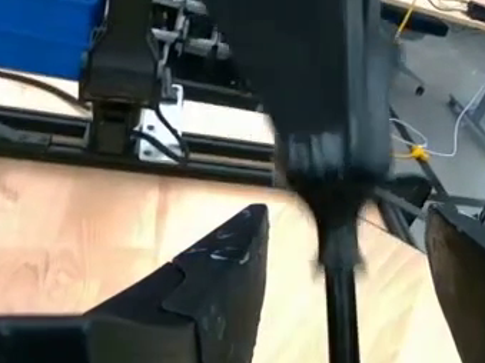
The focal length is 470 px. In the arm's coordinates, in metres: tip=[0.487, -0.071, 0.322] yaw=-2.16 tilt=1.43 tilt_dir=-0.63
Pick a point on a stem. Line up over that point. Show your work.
Stem: pixel (339, 297)
Where the gripper would land: (345, 222)
Error right in the image ≈ -0.004 m
Error up in the image ≈ -0.026 m
Image right, in the arm's axes = (cos(yaw), sin(yaw)) = (cos(-2.16), sin(-2.16)) = (-0.556, -0.831)
Image up, in the arm's axes = (-sin(yaw), cos(yaw)) = (0.831, -0.556)
Move = error right × image right + error up × image up = -0.004 × (-0.556, -0.831) + (-0.026) × (0.831, -0.556) = (-0.019, 0.018) m
Target = tip + move = (0.487, -0.071) + (-0.019, 0.018) = (0.468, -0.053) m
Distance to move = √((-0.019)² + 0.018²) = 0.026 m
Lined up before the move (within 0.02 m)? 0.026 ≥ 0.02, so no
